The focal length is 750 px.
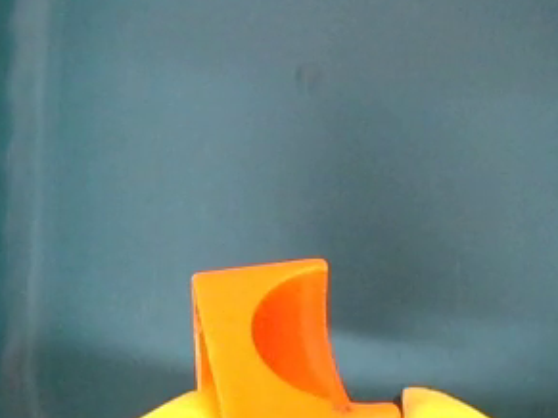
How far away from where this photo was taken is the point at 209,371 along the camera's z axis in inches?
3.70

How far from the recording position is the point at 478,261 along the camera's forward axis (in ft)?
0.551

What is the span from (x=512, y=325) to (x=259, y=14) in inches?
3.58

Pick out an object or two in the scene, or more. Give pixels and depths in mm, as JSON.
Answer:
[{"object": "orange brick", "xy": [263, 342], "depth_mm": 95}]

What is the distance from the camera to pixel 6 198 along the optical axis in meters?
0.178

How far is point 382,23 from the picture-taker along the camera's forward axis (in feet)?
0.544

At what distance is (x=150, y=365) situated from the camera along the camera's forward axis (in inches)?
7.14

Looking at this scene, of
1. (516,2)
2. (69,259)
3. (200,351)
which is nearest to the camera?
(200,351)

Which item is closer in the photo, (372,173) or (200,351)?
(200,351)

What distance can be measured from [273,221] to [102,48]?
0.185 feet

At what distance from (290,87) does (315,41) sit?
12 mm

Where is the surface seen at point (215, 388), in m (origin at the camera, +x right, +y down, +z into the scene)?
(-0.007, 0.021, 0.089)

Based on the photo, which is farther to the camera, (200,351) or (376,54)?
(376,54)

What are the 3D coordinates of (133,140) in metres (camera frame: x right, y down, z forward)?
(-0.034, -0.016, 0.176)

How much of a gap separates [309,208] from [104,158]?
0.162 ft

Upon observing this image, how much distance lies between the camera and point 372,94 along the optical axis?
16.8 centimetres

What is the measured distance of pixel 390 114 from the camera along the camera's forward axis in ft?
0.550

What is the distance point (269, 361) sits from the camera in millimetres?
93
